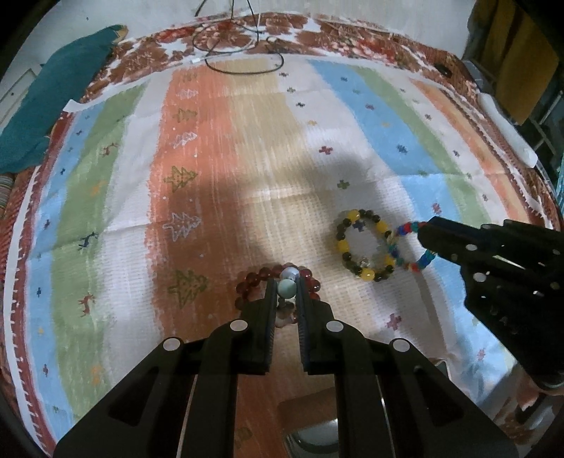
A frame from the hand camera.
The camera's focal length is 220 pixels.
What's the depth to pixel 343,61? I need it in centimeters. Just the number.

44.0

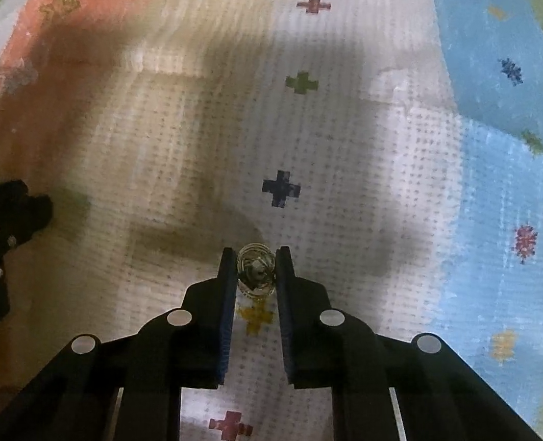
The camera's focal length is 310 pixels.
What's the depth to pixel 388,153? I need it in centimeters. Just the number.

13.7

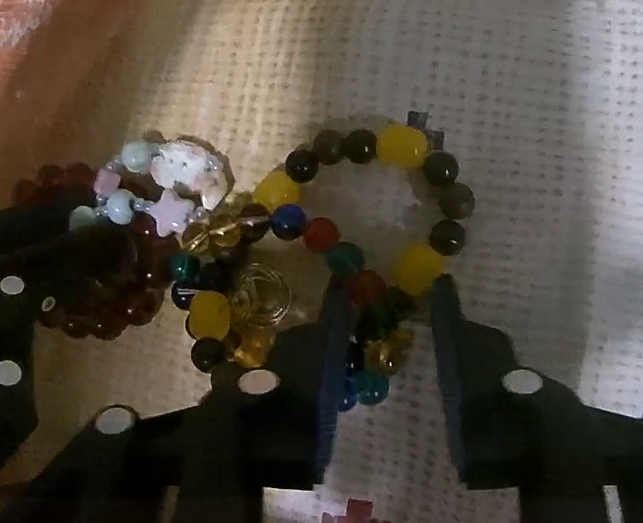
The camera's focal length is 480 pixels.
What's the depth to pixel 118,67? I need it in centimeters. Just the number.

15.7

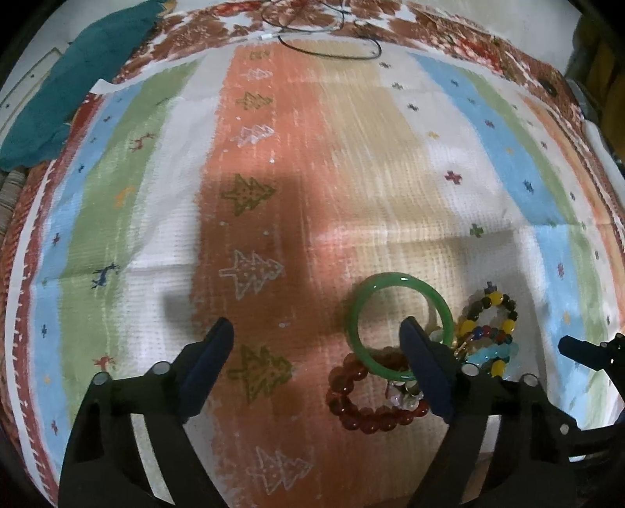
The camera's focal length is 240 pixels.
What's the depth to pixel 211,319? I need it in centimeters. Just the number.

14.4

